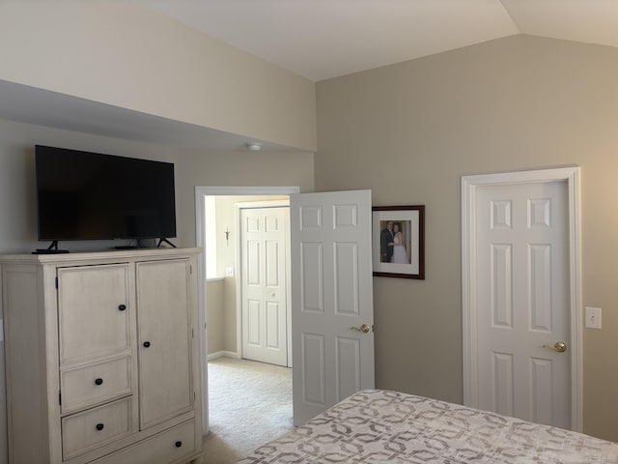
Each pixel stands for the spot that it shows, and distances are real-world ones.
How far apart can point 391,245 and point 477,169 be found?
85 cm

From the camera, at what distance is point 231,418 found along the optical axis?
432 cm

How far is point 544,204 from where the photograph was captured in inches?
123

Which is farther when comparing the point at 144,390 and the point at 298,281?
the point at 298,281

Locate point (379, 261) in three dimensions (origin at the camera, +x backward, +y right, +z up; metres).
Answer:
(-3.79, 0.56, -0.23)

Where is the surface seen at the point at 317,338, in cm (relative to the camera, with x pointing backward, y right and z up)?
(-399, 7, -89)

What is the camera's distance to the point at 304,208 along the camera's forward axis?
3996 millimetres

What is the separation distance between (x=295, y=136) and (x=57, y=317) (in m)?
2.18

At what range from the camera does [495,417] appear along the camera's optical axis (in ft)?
7.43

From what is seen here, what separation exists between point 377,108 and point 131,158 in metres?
1.90

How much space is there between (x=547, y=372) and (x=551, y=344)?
0.19 m

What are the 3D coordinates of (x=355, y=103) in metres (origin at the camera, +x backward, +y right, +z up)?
(-3.90, 0.38, 1.04)

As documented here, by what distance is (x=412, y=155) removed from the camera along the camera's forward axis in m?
3.62

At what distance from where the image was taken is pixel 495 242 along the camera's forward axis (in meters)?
3.32

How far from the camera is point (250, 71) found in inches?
134

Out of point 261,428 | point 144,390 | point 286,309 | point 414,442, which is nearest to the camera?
point 414,442

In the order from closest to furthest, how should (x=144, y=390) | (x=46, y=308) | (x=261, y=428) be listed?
(x=46, y=308) < (x=144, y=390) < (x=261, y=428)

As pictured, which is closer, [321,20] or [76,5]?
[76,5]

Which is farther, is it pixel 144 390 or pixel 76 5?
pixel 144 390

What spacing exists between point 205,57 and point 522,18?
1.91 m

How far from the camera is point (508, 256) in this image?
10.7 ft

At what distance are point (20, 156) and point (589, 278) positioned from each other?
3511mm

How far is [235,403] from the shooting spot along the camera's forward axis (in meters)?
4.68
